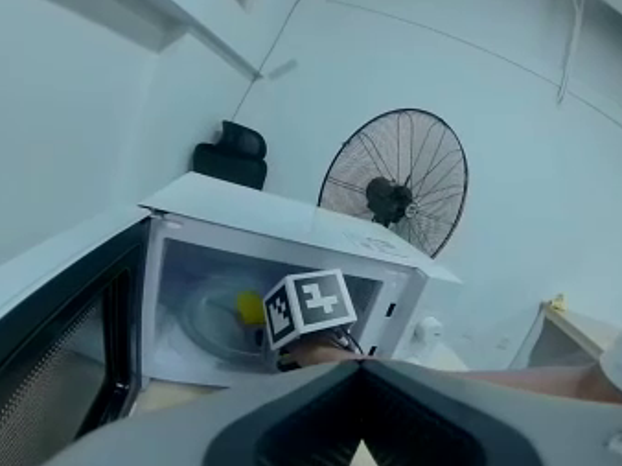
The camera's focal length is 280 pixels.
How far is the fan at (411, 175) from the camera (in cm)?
118.4
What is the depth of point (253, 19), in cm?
116.0
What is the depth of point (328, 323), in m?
0.271
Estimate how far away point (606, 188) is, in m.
1.507
